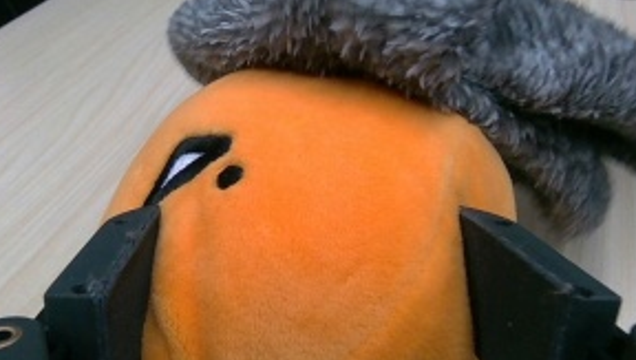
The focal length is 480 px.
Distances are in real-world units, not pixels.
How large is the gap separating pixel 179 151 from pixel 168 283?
1.19 inches

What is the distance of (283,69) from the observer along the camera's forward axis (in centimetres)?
13.0

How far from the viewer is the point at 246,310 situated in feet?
0.245

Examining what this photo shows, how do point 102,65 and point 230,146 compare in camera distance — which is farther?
point 102,65

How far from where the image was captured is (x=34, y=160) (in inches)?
11.51

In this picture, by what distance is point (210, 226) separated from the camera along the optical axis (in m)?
0.084

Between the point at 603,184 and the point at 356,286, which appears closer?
the point at 356,286

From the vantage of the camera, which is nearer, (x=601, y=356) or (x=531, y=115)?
(x=601, y=356)

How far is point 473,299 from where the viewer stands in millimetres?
86

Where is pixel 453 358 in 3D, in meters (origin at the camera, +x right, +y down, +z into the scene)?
(0.022, 0.030, 0.080)

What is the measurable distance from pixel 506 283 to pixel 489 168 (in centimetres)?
3.4

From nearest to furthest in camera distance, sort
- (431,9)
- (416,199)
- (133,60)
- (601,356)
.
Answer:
1. (601,356)
2. (416,199)
3. (431,9)
4. (133,60)

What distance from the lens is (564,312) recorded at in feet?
0.219

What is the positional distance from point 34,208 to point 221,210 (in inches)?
8.79

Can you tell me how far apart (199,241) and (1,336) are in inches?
1.34

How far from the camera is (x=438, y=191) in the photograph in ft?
0.294

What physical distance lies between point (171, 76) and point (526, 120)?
0.937ft

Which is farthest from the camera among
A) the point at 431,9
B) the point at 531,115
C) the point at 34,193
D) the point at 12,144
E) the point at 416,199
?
the point at 12,144

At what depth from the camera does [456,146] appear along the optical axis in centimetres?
10.5

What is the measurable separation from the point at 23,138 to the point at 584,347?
350mm

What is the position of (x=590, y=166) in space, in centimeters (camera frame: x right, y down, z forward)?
(7.5, -0.3, 14.3)

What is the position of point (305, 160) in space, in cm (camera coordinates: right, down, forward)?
(-0.3, -0.4, 9.1)

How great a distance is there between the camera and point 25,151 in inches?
11.85
